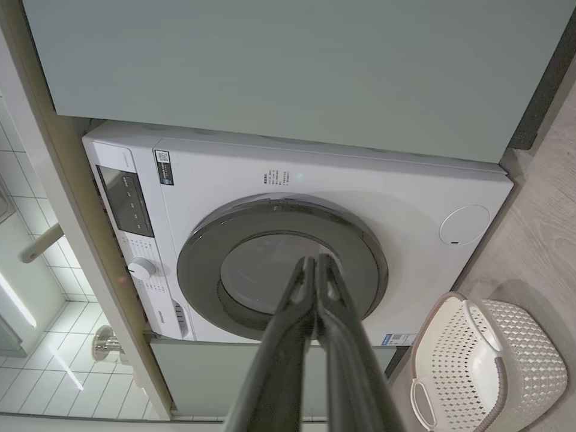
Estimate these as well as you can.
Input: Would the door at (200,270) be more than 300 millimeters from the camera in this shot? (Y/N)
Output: Y.
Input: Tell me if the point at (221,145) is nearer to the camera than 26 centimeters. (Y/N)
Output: N.
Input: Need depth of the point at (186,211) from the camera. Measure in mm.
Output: 603 millimeters, roughly.
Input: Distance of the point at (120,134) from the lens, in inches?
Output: I'd say 21.8 inches.
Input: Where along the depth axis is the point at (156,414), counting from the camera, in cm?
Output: Approximately 119.3 centimeters.
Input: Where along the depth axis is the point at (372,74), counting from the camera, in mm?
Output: About 456 millimeters from the camera.
